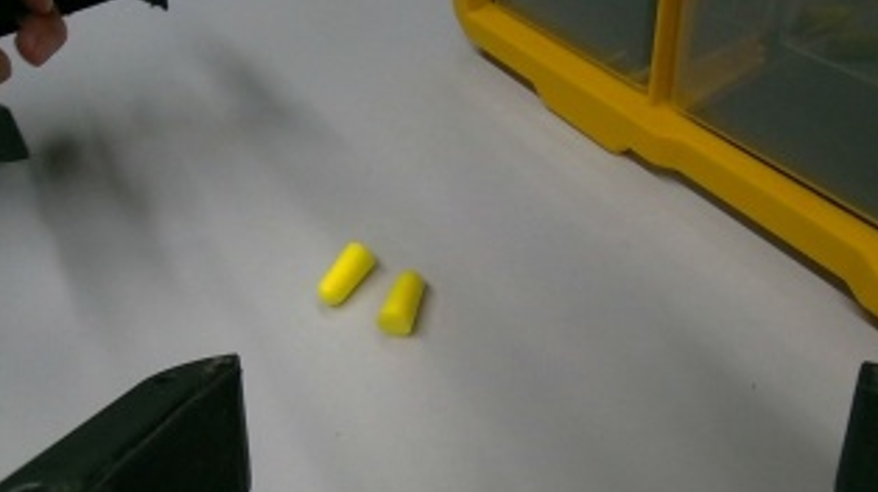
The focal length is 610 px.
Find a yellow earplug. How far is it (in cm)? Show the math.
Pixel: (356, 264)
Opposite edges: (325, 302), (365, 249)
Size in the image = √((365 − 325)² + (302 − 249)²) = 66 px
Actual size ≈ 2.5 cm
Distance = focal length × actual size / size in the image = 610 × 2.5 / 66 = 23.1 cm
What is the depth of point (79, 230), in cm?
27.8
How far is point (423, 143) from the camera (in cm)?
28.5
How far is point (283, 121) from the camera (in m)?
0.312
